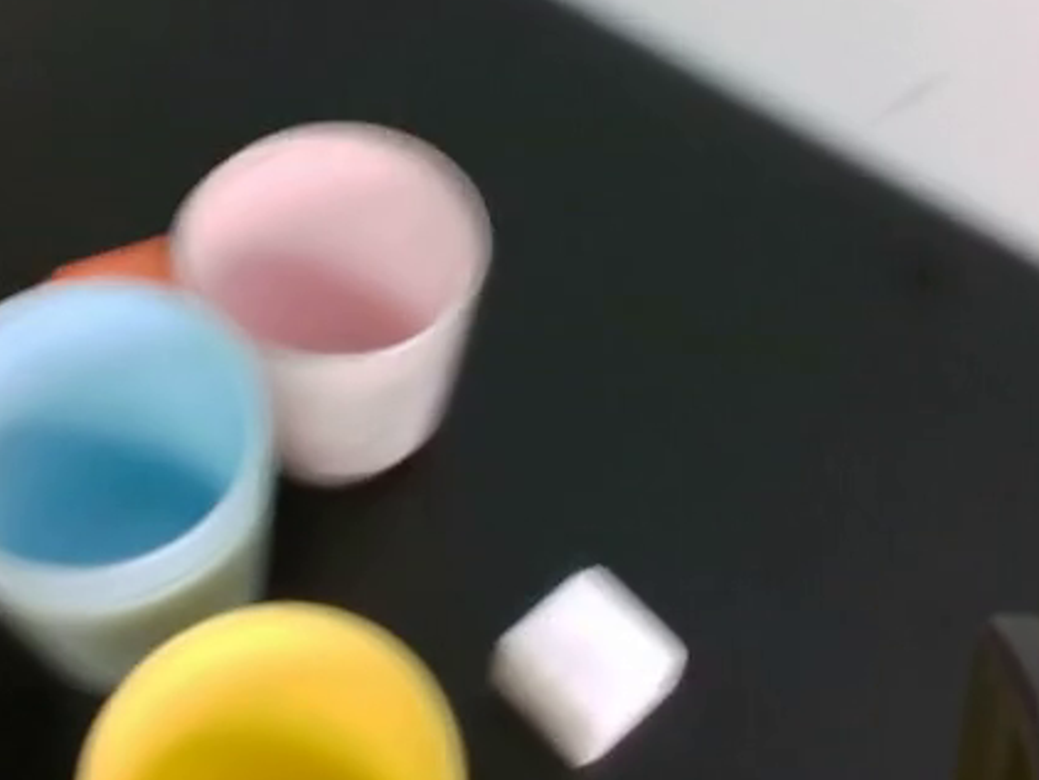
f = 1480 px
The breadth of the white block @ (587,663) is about 0.043 meters.
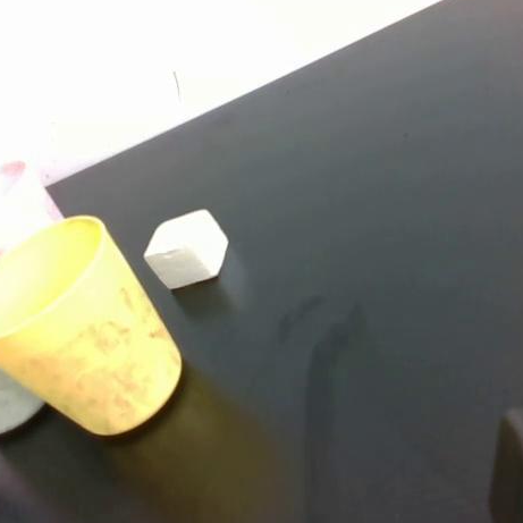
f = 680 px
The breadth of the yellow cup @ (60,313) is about 0.057 meters.
